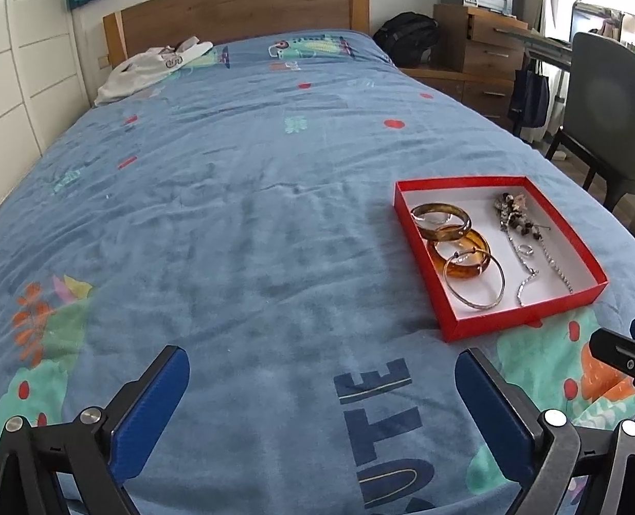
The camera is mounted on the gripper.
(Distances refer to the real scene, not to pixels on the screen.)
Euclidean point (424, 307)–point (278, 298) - 138 millimetres
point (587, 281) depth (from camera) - 266 millimetres
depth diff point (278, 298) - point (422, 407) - 82 millimetres
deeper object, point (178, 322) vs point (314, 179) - point (314, 179)
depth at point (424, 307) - 281 millimetres
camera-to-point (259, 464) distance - 193 millimetres
